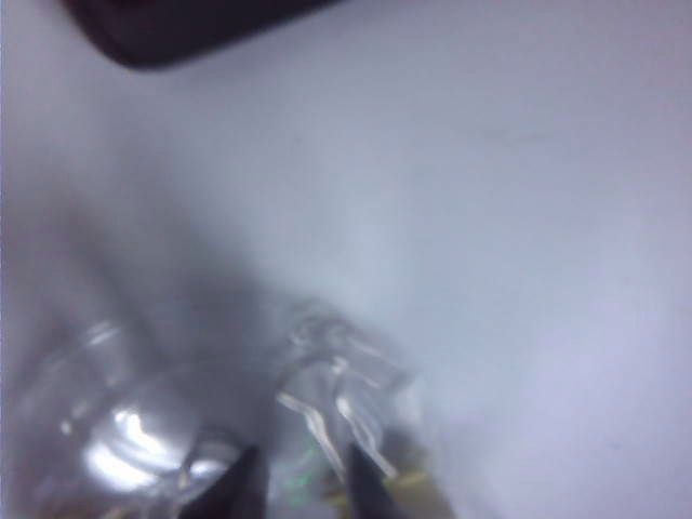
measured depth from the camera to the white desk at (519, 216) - 4.0 inches.
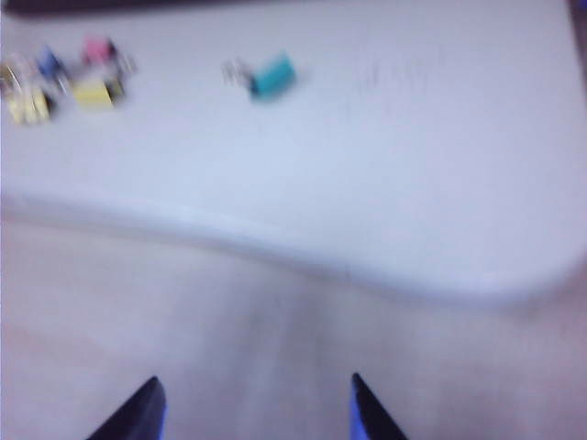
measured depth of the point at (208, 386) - 7.4 inches.
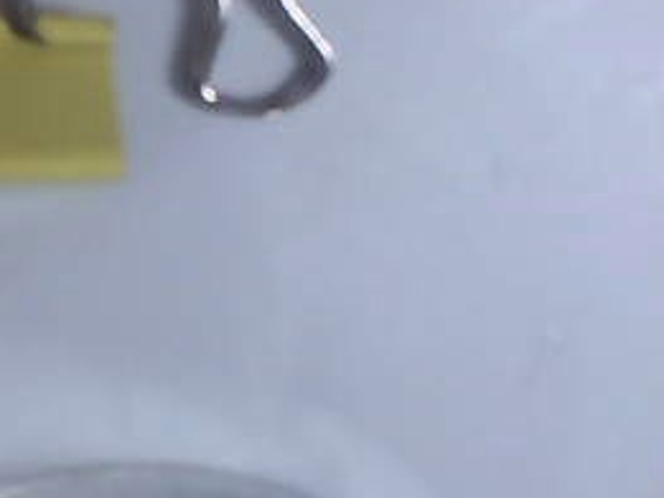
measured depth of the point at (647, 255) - 5.5 inches.
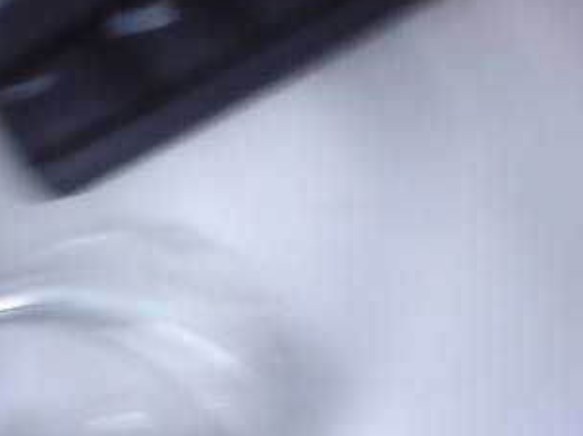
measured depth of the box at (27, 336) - 8.3 inches.
